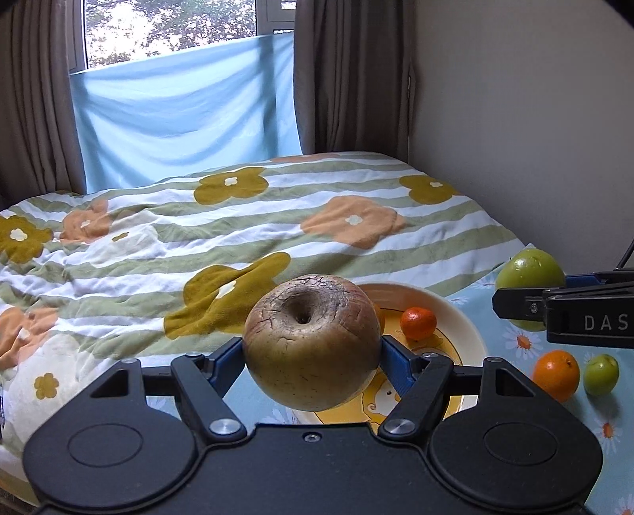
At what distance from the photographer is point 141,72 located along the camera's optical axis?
37.46 inches

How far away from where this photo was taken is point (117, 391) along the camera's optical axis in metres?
0.077

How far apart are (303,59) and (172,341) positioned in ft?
4.025

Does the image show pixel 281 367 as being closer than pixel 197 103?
Yes

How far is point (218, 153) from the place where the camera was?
1.330m

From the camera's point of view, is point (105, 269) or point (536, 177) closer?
point (105, 269)

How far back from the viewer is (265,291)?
594 millimetres

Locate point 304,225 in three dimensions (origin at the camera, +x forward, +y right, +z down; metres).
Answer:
(0.813, -0.021, -0.138)

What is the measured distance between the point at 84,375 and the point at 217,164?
1189 millimetres

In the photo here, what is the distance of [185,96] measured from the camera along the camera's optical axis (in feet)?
3.647

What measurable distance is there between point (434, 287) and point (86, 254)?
99.0cm

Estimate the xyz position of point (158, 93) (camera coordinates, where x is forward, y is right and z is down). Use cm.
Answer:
(105.2, -71.8, -84.8)

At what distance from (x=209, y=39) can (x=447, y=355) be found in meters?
1.597

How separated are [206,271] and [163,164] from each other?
92.3 cm

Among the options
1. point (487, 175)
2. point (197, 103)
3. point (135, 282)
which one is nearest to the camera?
point (135, 282)

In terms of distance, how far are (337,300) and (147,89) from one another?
1.471m

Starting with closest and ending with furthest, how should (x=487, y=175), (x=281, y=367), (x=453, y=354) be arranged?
(x=281, y=367), (x=453, y=354), (x=487, y=175)

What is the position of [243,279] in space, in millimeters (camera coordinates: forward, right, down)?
(617, -145, 10)

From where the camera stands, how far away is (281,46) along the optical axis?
1099 millimetres

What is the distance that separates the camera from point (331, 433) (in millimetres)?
61

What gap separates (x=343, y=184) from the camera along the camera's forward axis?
100.5cm

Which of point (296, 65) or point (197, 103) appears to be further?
point (197, 103)

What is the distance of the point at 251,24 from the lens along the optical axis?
1.046 m
